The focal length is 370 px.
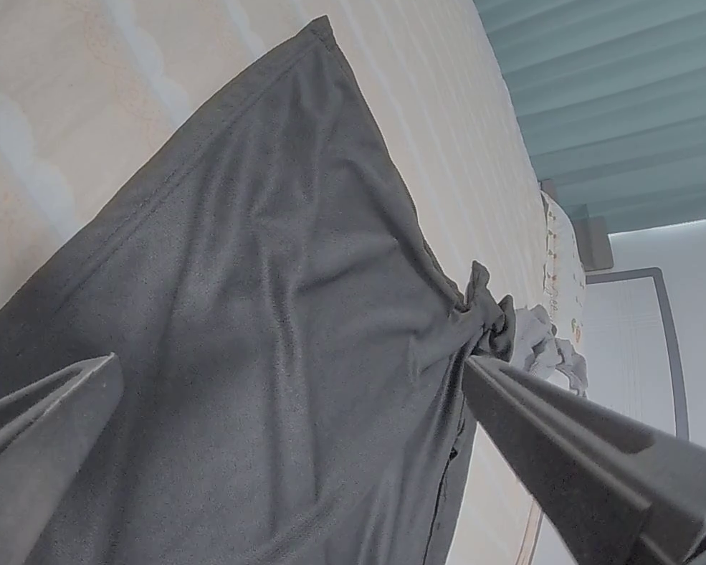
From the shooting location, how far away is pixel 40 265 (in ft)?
0.350

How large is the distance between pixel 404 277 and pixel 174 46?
0.256 m

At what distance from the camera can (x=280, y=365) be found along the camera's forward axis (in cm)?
20.5

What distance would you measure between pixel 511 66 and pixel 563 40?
24.0cm

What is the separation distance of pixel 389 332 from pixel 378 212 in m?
0.098

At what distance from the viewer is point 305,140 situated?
21.8 cm

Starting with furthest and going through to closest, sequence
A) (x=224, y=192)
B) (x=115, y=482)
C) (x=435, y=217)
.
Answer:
(x=435, y=217)
(x=224, y=192)
(x=115, y=482)

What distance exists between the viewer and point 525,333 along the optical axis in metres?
0.625

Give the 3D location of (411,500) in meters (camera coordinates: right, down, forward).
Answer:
(0.057, 0.203, 0.338)

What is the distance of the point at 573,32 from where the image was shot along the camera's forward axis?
3.767 ft

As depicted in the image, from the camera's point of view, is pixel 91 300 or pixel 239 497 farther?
pixel 239 497

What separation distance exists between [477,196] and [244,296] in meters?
0.490

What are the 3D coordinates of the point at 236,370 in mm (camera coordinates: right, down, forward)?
(-56, 45, 181)

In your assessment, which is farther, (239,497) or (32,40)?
(239,497)

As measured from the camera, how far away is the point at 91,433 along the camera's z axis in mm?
83

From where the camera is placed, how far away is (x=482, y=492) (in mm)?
567

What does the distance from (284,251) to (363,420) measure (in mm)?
146

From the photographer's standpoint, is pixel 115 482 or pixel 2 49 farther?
pixel 115 482

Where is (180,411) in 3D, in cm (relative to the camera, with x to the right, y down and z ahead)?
(-7.3, 6.0, 15.5)

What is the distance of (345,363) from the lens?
0.262 metres

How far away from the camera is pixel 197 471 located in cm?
16.1

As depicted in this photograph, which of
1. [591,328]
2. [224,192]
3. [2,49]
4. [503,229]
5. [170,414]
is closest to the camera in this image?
[2,49]

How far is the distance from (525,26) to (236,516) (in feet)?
5.498
